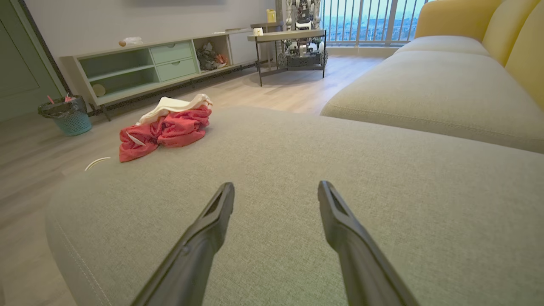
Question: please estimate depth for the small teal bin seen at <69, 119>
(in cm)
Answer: Its depth is about 142.0 centimeters.

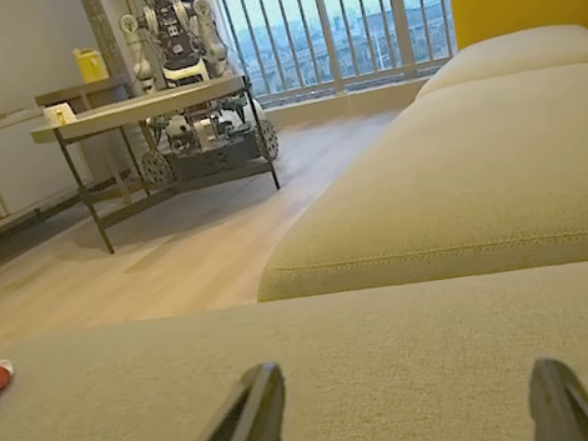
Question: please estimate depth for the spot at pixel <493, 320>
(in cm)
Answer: Its depth is about 39.4 centimeters.

